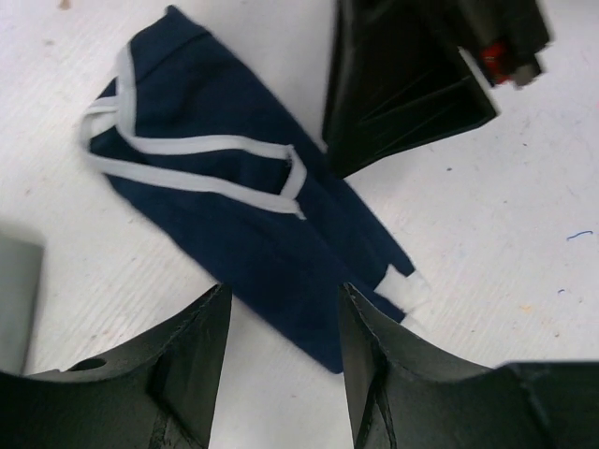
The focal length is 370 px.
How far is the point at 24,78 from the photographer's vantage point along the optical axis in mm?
193

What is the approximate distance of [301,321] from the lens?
200mm

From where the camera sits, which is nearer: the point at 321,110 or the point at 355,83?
the point at 355,83

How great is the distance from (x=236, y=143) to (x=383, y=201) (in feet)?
0.33

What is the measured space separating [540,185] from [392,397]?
0.845 ft

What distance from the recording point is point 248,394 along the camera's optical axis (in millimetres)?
207

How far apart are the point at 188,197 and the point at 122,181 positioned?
0.04 meters

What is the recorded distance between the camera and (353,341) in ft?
0.35

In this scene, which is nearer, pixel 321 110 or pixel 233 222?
pixel 233 222

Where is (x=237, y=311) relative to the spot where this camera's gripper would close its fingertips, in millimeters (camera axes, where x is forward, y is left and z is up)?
(61, 31, -23)

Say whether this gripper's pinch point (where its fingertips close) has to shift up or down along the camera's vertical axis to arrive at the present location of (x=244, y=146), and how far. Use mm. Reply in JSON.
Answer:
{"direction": "up", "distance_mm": 66}

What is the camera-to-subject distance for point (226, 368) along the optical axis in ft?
0.67

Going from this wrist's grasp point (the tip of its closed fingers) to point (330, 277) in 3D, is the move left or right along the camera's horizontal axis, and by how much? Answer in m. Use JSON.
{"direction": "right", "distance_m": 0.022}

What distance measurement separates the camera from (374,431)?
7.8cm

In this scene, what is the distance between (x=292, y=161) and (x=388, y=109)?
0.200 feet

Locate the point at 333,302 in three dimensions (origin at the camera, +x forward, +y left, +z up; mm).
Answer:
(199, -15, -41)

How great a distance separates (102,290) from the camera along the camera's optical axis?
195mm

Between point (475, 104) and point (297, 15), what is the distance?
5.59 inches

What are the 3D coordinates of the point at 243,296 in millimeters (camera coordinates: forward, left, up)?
(197, 33, -37)

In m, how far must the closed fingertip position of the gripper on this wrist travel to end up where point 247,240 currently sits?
0.05

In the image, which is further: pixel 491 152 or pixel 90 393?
pixel 491 152

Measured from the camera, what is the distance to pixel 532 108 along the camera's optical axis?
0.866 feet

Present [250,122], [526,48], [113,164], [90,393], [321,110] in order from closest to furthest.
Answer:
[90,393] < [526,48] < [113,164] < [250,122] < [321,110]

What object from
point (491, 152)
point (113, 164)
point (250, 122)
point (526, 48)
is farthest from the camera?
point (491, 152)

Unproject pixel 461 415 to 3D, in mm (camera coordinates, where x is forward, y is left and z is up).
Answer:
(45, -19, -23)

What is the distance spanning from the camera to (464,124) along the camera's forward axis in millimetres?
146

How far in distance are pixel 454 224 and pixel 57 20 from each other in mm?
266
